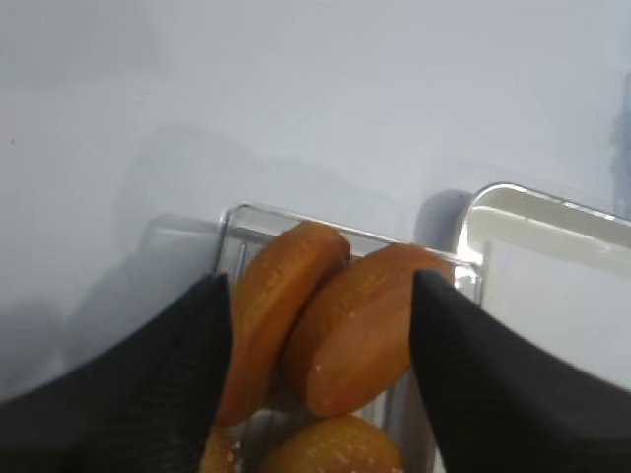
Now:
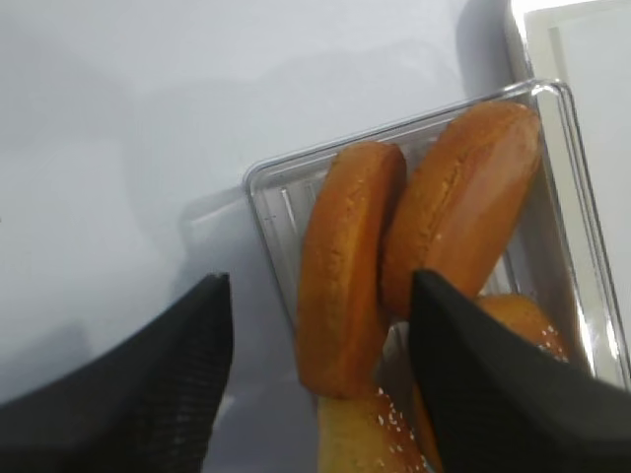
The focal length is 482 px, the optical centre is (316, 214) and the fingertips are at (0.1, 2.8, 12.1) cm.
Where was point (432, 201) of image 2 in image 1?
[358, 284]
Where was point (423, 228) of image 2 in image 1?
[343, 300]
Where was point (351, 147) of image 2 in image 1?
[317, 221]
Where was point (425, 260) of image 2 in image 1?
[334, 328]
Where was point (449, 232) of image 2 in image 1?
[362, 315]
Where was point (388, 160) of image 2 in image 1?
[340, 244]
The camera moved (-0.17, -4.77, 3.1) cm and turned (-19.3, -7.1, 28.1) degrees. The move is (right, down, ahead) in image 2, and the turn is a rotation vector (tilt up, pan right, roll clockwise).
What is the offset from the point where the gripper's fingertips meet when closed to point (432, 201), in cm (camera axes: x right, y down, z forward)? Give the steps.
In image 1: (358, 284)
Lens distortion: small
With the camera's turn undone = (358, 284) rotated by (19.3, 7.1, -28.1) degrees = (407, 82)
Parallax in y = 82 - 201 = -119 px
Pixels from centre = 82 - 214 = -132 px
Depth = (focal length × move down - pixels from centre × move ahead) / parallax = (482 × (-4.77) - (-132) × 3.1) / (-119) = (-2299.14 - (-409.2)) / (-119) = -1889.94 / (-119) = 15.9 cm
Right of the camera = (x - centre x) × depth / focal length = (432 - 316) × 15.9 / 482 = 3.8 cm
Down from the camera = (y - centre y) × depth / focal length = (201 - 214) × 15.9 / 482 = -0.4 cm
From the fingertips = (right, down, depth) - fingertips = (3.8, -0.4, 15.9) - (0.1, 2.8, 12.1) = (3.7, -3.2, 3.8) cm
If I closed now, would that point be between the fingertips? no
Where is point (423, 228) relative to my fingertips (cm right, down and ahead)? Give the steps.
In image 1: (343, 300)
Lens distortion: small
With the camera's turn undone = (343, 300) rotated by (19.3, 7.1, -28.1) degrees = (400, 104)
Parallax in y = 104 - 228 = -124 px
Pixels from centre = 104 - 214 = -110 px
Depth = (focal length × move down - pixels from centre × move ahead) / parallax = (482 × (-4.77) - (-110) × 3.1) / (-124) = (-2299.14 - (-341)) / (-124) = -1958.14 / (-124) = 15.8 cm
Right of the camera = (x - centre x) × depth / focal length = (423 - 316) × 15.8 / 482 = 3.5 cm
Down from the camera = (y - centre y) × depth / focal length = (228 - 214) × 15.8 / 482 = 0.5 cm
From the fingertips = (right, down, depth) - fingertips = (3.5, 0.5, 15.8) - (0.1, 2.8, 12.1) = (3.4, -2.3, 3.7) cm
If I closed now, would that point be between the fingertips? no
